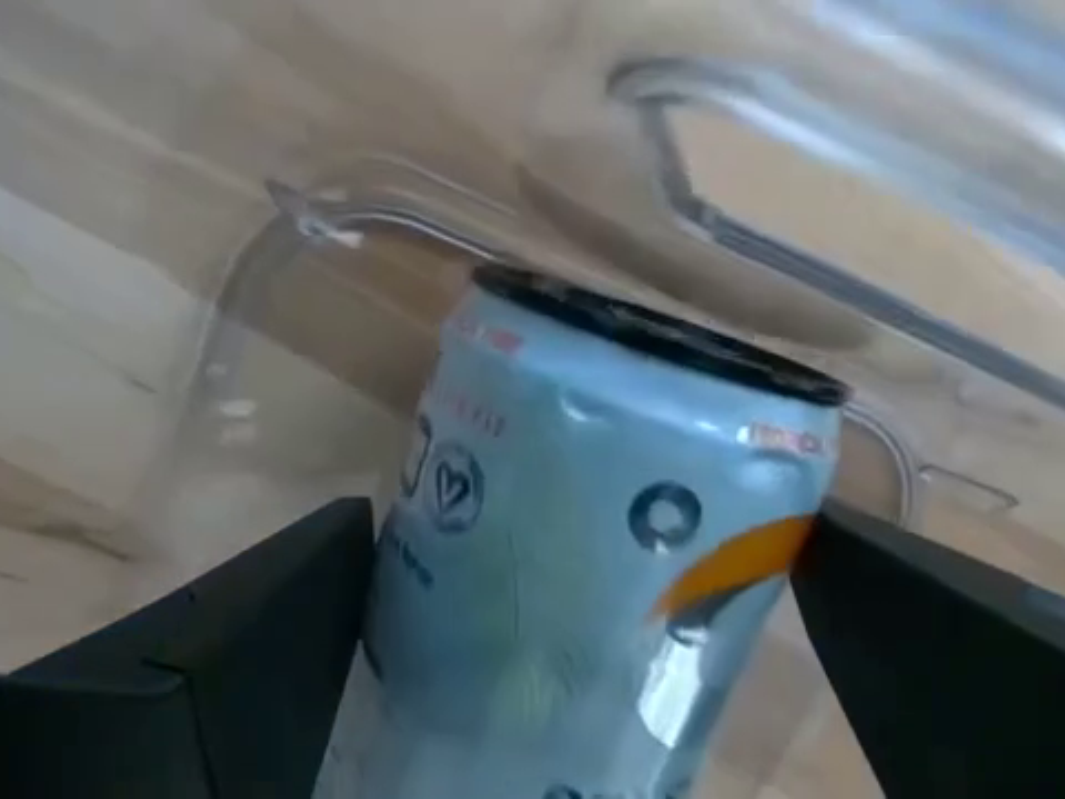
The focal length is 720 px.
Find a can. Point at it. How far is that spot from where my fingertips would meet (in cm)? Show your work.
Where the fingertips would meet: pixel (591, 524), depth ≈ 10.9 cm
Can: pixel (622, 464), depth ≈ 8.1 cm
Ahead = object depth - fingertip depth = 8.1 - 10.9 = -2.8 cm
Right of the fingertips ≈ 0.1 cm
Down from the fingertips ≈ -1.1 cm
Distance = sqrt(ahead^2 + right^2 + down^2) = sqrt((-2.8)^2 + 0.1^2 + (-1.1)^2) = 3.0 cm
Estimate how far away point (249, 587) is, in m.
0.07
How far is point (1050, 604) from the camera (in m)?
0.07
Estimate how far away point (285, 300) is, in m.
0.13
